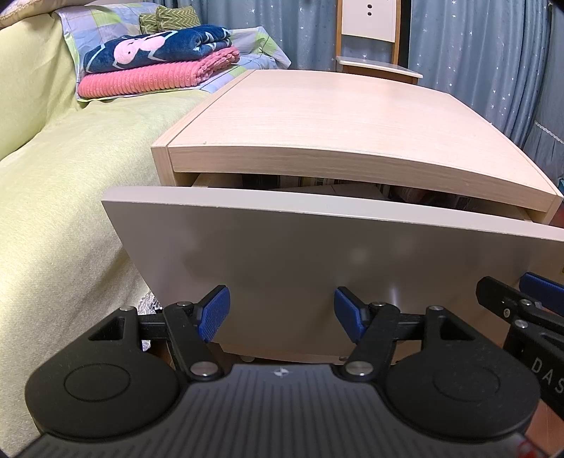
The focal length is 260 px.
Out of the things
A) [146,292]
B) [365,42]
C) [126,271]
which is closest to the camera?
[126,271]

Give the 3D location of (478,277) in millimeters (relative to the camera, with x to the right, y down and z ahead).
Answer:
(122, 29, 133)

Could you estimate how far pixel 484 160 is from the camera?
187 mm

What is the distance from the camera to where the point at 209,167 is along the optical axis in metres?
0.200

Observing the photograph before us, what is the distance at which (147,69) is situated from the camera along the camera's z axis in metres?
0.636

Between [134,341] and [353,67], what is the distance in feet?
4.434

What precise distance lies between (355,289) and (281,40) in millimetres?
1721

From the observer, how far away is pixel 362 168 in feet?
0.605

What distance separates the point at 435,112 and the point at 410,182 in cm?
17.5

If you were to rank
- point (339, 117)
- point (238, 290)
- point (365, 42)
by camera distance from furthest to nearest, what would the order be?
point (365, 42) > point (339, 117) > point (238, 290)

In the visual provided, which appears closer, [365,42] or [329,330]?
[329,330]

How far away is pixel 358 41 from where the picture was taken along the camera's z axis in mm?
1293

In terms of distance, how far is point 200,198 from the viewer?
0.422 feet

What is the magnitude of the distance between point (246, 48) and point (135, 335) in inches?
63.70

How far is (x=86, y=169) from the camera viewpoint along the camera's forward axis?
1.026 feet

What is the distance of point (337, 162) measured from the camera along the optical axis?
18.4 cm

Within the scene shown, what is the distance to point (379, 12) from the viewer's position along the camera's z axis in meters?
1.096

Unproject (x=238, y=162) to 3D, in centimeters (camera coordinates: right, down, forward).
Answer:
(-3.5, -5.2, 19.4)

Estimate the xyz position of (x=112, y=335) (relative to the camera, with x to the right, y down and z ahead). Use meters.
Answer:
(-0.063, 0.038, 0.078)

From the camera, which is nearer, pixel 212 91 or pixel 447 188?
pixel 447 188

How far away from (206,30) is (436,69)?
4.834ft

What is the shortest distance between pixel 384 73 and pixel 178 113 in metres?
1.055

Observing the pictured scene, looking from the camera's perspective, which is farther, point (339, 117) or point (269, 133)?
point (339, 117)
